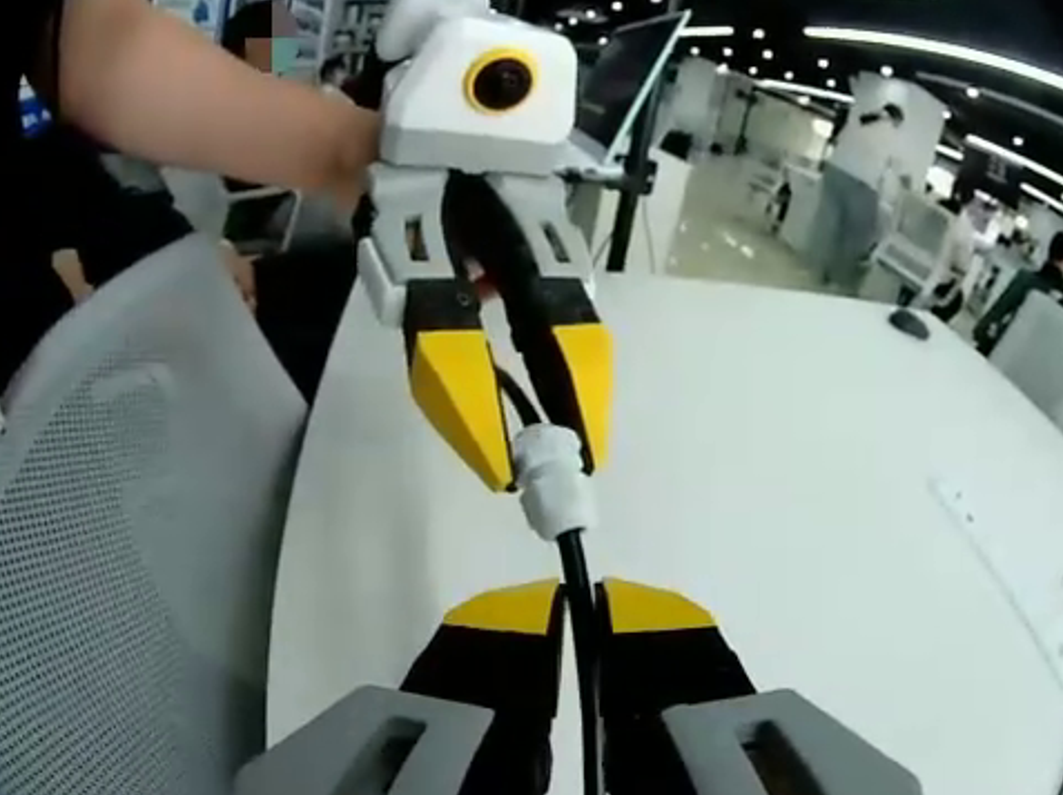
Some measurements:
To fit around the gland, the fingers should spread 1.9cm.
